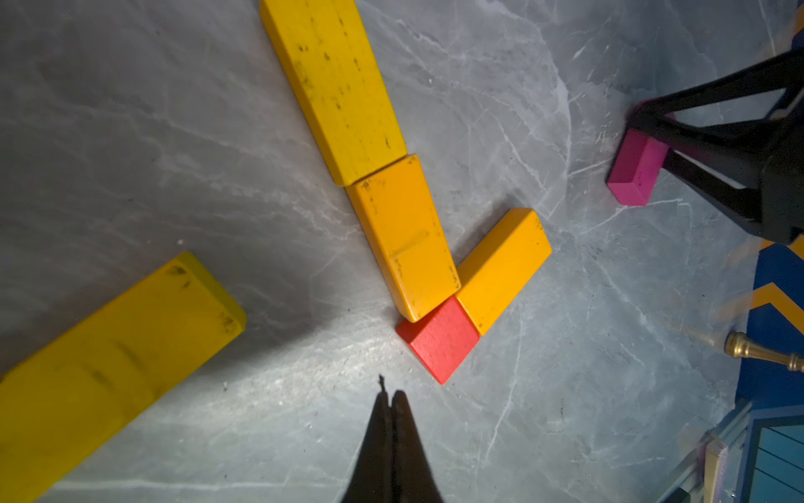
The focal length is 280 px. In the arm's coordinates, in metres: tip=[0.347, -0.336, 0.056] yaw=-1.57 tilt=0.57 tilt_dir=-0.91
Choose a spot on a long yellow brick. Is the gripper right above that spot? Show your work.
Long yellow brick: at (392, 200)
Spot straight below the gripper: (356, 355)
Gap right in the image ≈ 0.010 m
Gap up in the image ≈ 0.065 m
Image right, in the arm's axes = (cos(yaw), sin(yaw)) = (cos(-1.57), sin(-1.57)) = (0.001, -1.000)
Image up, in the arm's axes = (-sin(yaw), cos(yaw)) = (1.000, 0.001)
Move = gap right × image right + gap up × image up = 0.010 × (0.001, -1.000) + 0.065 × (1.000, 0.001) = (0.065, -0.010) m
Target = tip + move = (0.347, -0.336) + (0.065, -0.010) = (0.412, -0.346) m
Distance to move = √(0.065² + (-0.010)²) = 0.066 m
Lined up (within 0.02 m)? 0.066 ≥ 0.02, so no
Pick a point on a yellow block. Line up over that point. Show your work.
Yellow block: at (73, 393)
Spot straight below the gripper: (356, 355)
Gap right in the image ≈ -0.086 m
Gap up in the image ≈ 0.016 m, after correcting for the viewing angle (in raw pixels, the point is below the landing spot)
Image right, in the arm's axes = (cos(yaw), sin(yaw)) = (cos(-1.57), sin(-1.57)) = (0.001, -1.000)
Image up, in the arm's axes = (-sin(yaw), cos(yaw)) = (1.000, 0.001)
Move = gap right × image right + gap up × image up = -0.086 × (0.001, -1.000) + 0.016 × (1.000, 0.001) = (0.016, 0.086) m
Target = tip + move = (0.347, -0.336) + (0.016, 0.086) = (0.363, -0.250) m
Distance to move = √(0.016² + 0.086²) = 0.087 m
Lined up before moving (within 0.02 m)? 0.087 ≥ 0.02, so no
